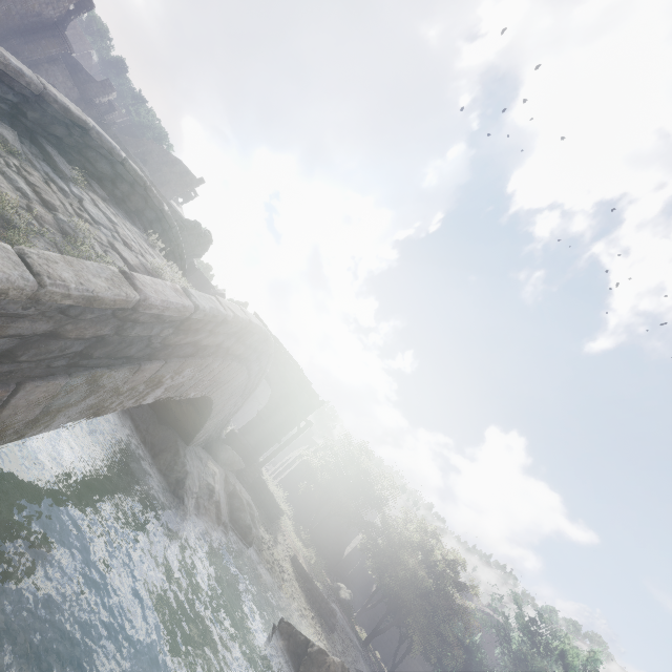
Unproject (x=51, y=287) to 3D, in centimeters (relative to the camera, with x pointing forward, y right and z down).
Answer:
(193, -163, -28)

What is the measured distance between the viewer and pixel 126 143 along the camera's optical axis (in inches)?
2478

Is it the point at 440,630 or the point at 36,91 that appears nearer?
the point at 36,91

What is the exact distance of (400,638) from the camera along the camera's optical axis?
88.9 ft

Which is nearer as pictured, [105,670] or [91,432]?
[105,670]

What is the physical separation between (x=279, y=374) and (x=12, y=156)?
18157mm

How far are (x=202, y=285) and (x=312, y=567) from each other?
34584 millimetres

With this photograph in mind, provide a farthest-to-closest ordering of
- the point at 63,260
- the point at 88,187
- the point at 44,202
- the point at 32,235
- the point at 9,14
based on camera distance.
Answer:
1. the point at 9,14
2. the point at 88,187
3. the point at 44,202
4. the point at 32,235
5. the point at 63,260

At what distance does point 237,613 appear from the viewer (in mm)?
11031

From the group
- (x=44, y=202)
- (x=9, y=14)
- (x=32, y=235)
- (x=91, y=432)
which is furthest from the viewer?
(x=9, y=14)

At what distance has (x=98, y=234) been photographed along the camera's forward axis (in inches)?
166

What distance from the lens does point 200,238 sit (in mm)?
29094

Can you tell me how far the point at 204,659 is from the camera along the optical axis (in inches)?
307

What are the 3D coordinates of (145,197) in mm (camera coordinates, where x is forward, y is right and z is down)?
(6637, -3764, -2727)

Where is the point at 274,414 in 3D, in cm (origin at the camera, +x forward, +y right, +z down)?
(2045, -374, 476)

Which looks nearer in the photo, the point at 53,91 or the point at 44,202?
the point at 44,202

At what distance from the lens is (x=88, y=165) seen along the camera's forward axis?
17.7 ft

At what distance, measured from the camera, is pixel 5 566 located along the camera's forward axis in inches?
183

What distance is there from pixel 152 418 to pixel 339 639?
1590 centimetres

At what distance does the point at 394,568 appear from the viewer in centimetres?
2162

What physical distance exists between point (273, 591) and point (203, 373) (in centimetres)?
1376

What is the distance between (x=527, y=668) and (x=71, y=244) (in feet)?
110

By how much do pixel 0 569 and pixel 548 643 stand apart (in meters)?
35.1
